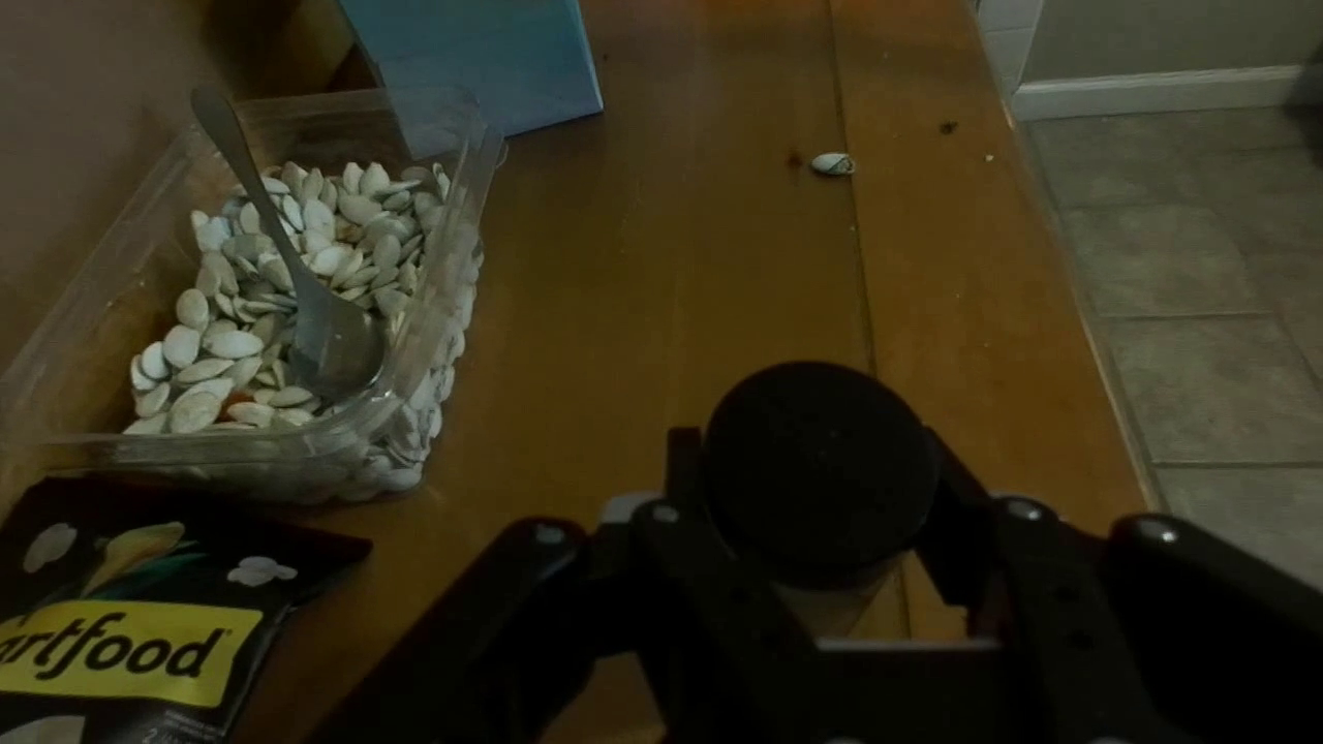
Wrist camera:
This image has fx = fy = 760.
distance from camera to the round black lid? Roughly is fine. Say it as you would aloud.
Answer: Fourteen centimetres
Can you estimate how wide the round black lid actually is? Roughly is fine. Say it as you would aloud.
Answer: Four centimetres
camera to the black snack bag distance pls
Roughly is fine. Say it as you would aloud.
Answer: Twenty-one centimetres
